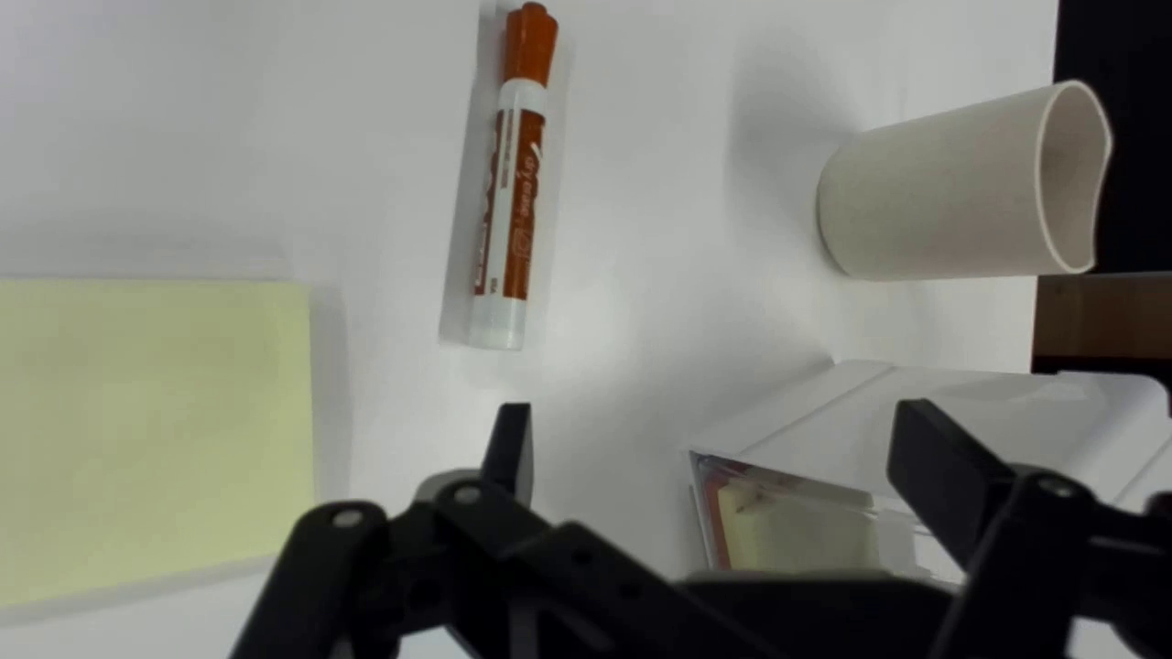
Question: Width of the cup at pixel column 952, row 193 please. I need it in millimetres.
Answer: 74 mm

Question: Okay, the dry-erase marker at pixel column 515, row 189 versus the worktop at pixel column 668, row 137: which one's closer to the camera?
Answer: the dry-erase marker

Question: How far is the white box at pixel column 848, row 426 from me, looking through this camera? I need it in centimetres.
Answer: 27.1 cm

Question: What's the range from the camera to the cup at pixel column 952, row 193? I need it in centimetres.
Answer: 28.2 cm

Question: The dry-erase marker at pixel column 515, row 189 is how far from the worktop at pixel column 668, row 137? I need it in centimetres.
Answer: 9.1 cm

